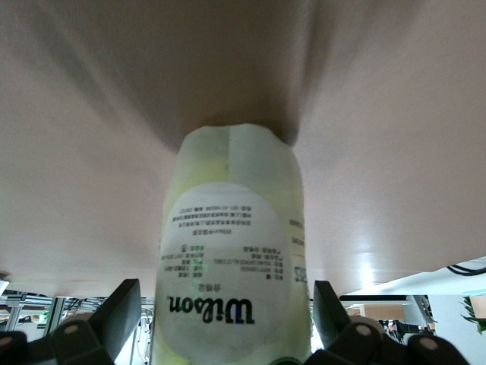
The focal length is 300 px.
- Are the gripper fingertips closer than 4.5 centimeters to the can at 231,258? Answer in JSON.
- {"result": false}
